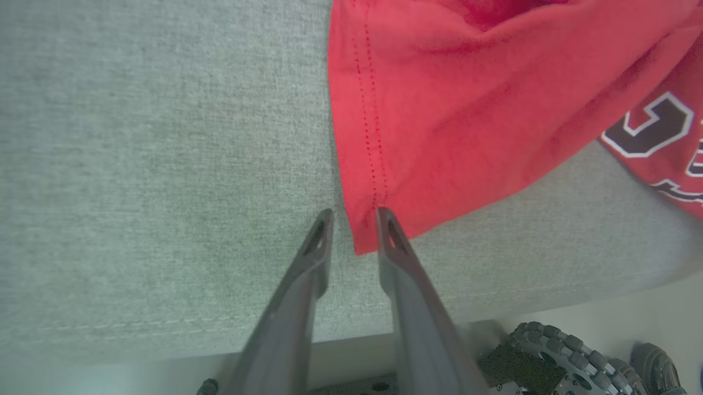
Of the spot at x=429, y=73 and the spot at x=564, y=176, the shallower in depth is the spot at x=429, y=73.
Of the spot at x=124, y=253 and the spot at x=483, y=141, the camera is farther from the spot at x=483, y=141.
From where the picture was taken, the spot at x=141, y=22 is about 9.1 cm away.
